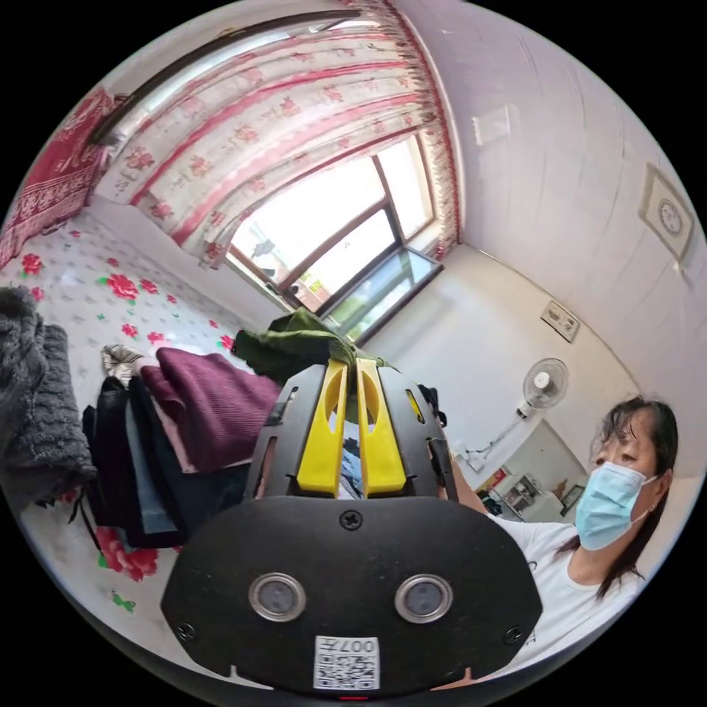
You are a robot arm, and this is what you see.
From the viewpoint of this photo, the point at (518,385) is 72.7 in away.
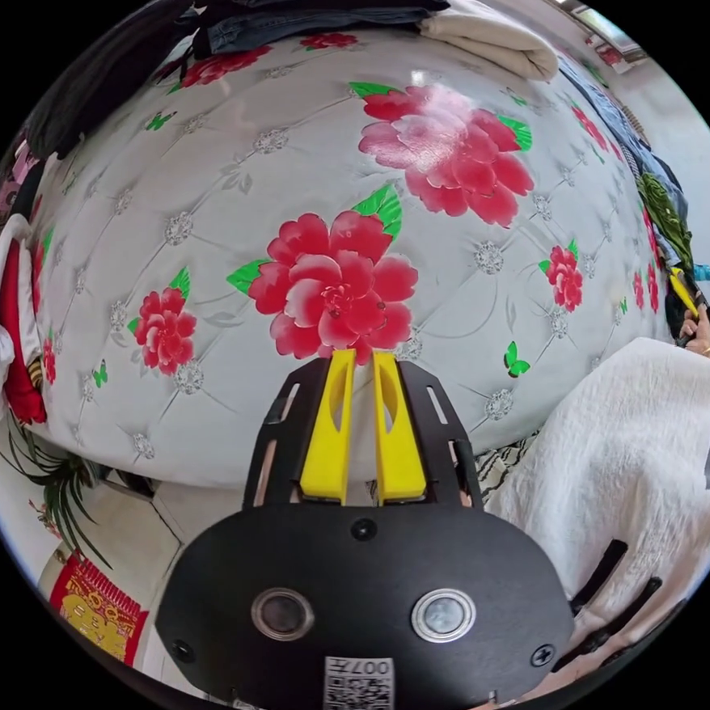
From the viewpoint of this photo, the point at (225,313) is 8.0 in away.
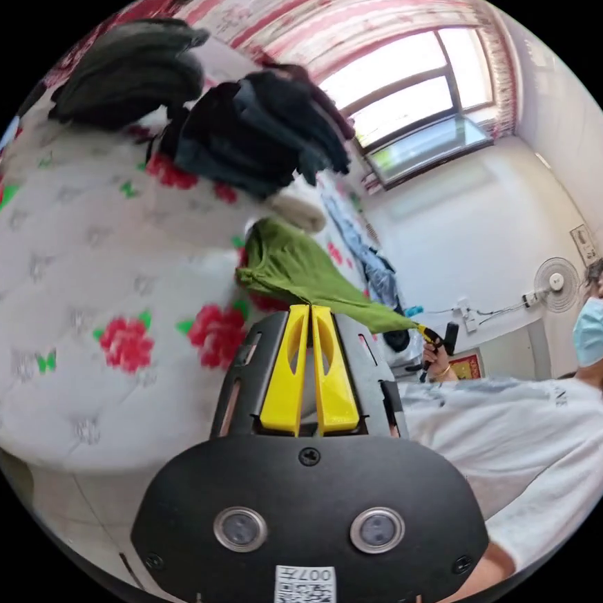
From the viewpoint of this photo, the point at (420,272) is 79.7 in away.
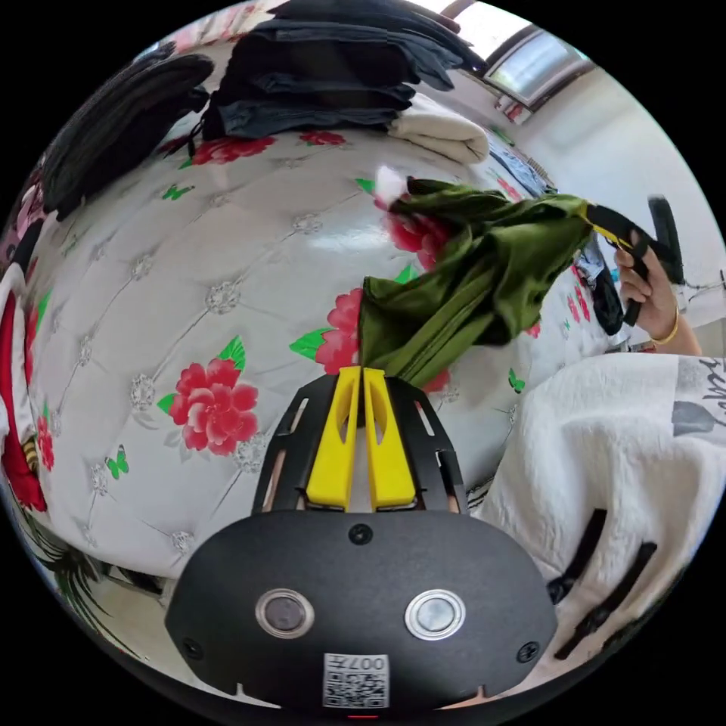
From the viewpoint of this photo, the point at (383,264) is 9.9 in away.
